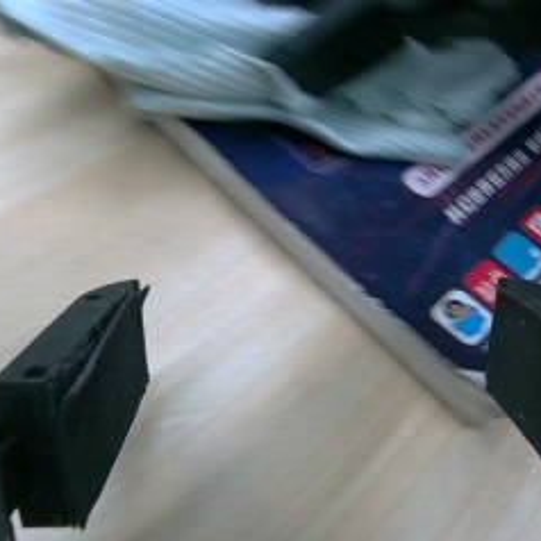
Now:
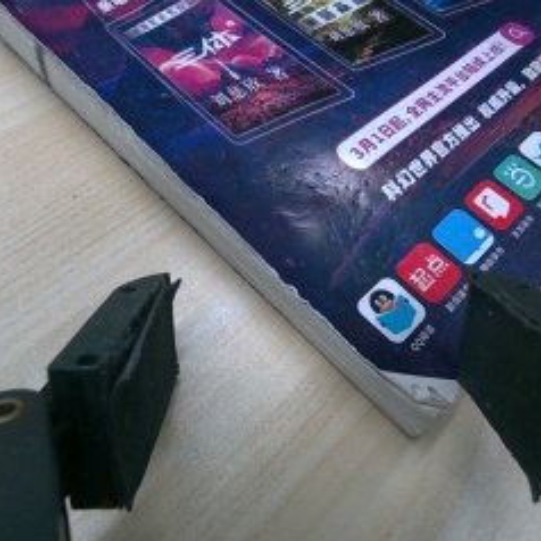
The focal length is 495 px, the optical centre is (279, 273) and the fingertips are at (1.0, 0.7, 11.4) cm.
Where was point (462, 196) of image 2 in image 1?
[517, 220]
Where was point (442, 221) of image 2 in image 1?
[500, 241]
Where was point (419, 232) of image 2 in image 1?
[480, 251]
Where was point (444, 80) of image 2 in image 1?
[494, 118]
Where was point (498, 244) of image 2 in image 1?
out of view
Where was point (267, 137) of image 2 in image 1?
[343, 167]
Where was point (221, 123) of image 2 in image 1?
[303, 155]
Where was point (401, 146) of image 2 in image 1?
[460, 176]
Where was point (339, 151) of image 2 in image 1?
[407, 179]
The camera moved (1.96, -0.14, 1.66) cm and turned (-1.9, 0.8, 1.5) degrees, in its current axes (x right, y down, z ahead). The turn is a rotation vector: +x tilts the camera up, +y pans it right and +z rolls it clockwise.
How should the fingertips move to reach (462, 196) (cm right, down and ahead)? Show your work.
In image 1: (517, 220)
Lens distortion: small
Without the rotation = (517, 220) rotated by (1.9, -0.8, -1.5) degrees = (508, 198)
Disparity in x = 508 − 462 = 46 px
Pixels from centre = 508 − 279 = 229 px
Depth = (focal length × move right − pixels from centre × move ahead) / disparity = (495 × 1.96 − 229 × 1.66) / 46 = (970.2 − 380.14) / 46 = 590.06 / 46 = 12.8 cm
Right of the camera = (x − centre x) × depth / focal length = (462 − 279) × 12.8 / 495 = 4.7 cm
Down from the camera = (y − centre y) × depth / focal length = (196 − 273) × 12.8 / 495 = -2.0 cm
From the fingertips = (right, down, depth) − fingertips = (4.7, -2.0, 12.8) − (1.0, 0.7, 11.4) = (3.7, -2.7, 1.4) cm
Between the fingers? no
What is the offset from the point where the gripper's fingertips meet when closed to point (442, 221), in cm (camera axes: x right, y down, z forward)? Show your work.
In image 1: (500, 241)
Lens distortion: small
Without the rotation = (500, 241) rotated by (1.9, -0.8, -1.5) degrees = (491, 219)
Disparity in x = 491 − 442 = 49 px
Pixels from centre = 491 − 279 = 212 px
Depth = (focal length × move right − pixels from centre × move ahead) / disparity = (495 × 1.96 − 212 × 1.66) / 49 = (970.2 − 351.92) / 49 = 618.28 / 49 = 12.6 cm
Right of the camera = (x − centre x) × depth / focal length = (442 − 279) × 12.6 / 495 = 4.1 cm
Down from the camera = (y − centre y) × depth / focal length = (221 − 273) × 12.6 / 495 = -1.3 cm
From the fingertips = (right, down, depth) − fingertips = (4.1, -1.3, 12.6) − (1.0, 0.7, 11.4) = (3.1, -2.0, 1.2) cm
Between the fingers? no
